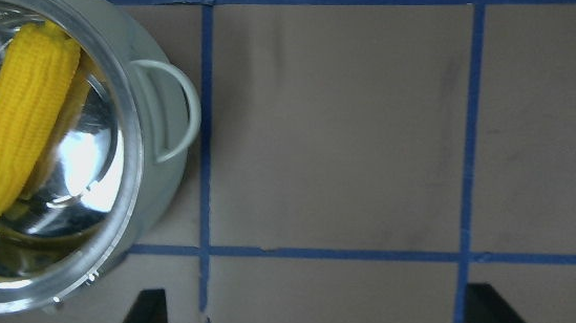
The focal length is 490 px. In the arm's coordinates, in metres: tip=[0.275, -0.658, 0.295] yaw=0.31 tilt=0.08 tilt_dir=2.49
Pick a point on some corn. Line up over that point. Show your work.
Corn: pixel (41, 58)
Spot straight below the gripper: (307, 172)
Gap right in the picture ≈ -0.198 m
Gap up in the picture ≈ 0.102 m
Picture right, in the arm's axes = (cos(yaw), sin(yaw)) = (cos(0.31), sin(0.31)) = (0.952, 0.305)
Picture up, in the arm's axes = (-sin(yaw), cos(yaw)) = (-0.305, 0.952)
Move = gap right · picture right + gap up · picture up = -0.198 · (0.952, 0.305) + 0.102 · (-0.305, 0.952) = (-0.220, 0.037) m
New position = tip + move = (0.275, -0.658) + (-0.220, 0.037) = (0.055, -0.621) m
Length of the move = √((-0.220)² + 0.037²) = 0.223 m
Lined up to begin with (within 0.02 m)? 0.223 ≥ 0.02, so no
